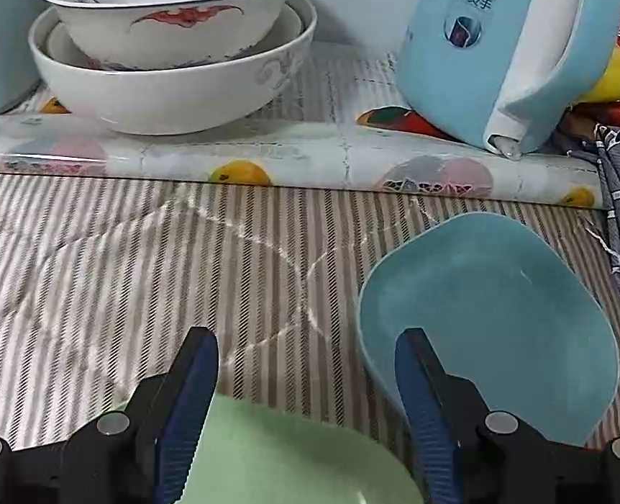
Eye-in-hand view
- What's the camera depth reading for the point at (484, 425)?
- about 0.077 meters
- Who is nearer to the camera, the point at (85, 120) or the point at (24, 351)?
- the point at (24, 351)
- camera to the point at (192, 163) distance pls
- about 0.251 meters
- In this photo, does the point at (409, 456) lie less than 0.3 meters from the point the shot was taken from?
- yep
